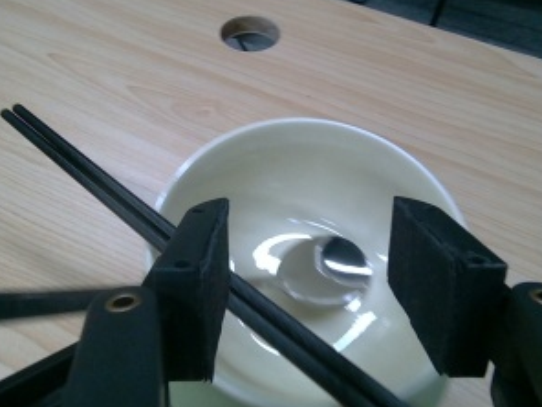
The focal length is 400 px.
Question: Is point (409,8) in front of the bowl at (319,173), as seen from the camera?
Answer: No.

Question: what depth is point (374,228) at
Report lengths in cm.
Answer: Roughly 19.6 centimeters.

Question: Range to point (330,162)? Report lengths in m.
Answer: Roughly 0.189 meters.

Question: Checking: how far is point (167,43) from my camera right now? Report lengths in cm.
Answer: Roughly 31.6 centimeters.

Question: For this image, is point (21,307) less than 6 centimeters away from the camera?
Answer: No.

